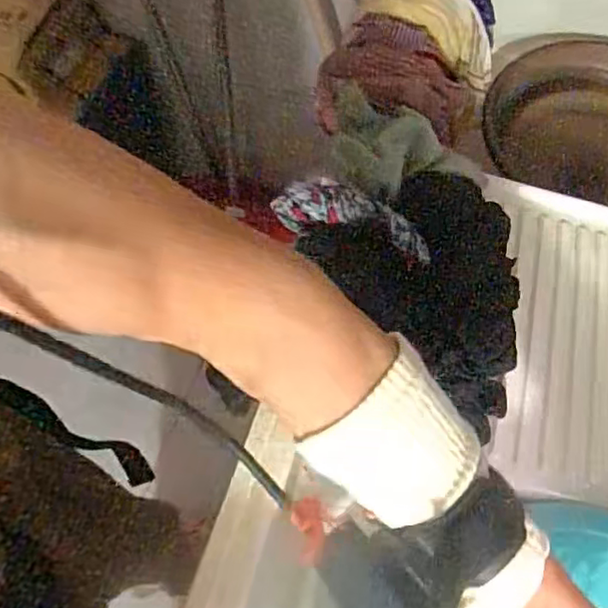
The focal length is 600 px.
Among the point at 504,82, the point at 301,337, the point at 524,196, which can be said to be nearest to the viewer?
the point at 301,337

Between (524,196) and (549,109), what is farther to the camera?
(549,109)

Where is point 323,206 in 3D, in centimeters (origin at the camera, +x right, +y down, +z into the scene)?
(2.1, -8.5, 52.2)

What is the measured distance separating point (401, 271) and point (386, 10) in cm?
33.7

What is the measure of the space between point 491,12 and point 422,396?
0.701 meters

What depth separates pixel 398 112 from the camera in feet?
1.896

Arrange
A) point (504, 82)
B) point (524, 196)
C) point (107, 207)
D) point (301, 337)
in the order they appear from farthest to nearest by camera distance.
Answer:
point (504, 82), point (524, 196), point (301, 337), point (107, 207)

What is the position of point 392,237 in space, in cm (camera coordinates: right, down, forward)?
(7.9, -5.8, 51.2)

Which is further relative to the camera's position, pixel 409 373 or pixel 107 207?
pixel 409 373

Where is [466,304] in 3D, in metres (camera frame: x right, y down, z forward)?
(0.139, 0.000, 0.498)

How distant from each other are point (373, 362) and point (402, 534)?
8.5 centimetres

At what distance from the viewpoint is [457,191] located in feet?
1.704

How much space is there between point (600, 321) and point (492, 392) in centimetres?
15.1

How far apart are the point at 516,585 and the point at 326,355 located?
5.43 inches

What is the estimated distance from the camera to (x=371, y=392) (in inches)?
10.80

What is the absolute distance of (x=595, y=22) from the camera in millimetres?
789

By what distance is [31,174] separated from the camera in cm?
21.4

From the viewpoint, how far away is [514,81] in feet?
2.473

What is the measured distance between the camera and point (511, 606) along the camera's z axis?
28.4cm

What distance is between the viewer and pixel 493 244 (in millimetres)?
499

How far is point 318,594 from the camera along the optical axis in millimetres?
525

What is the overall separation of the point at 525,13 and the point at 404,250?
0.555 meters
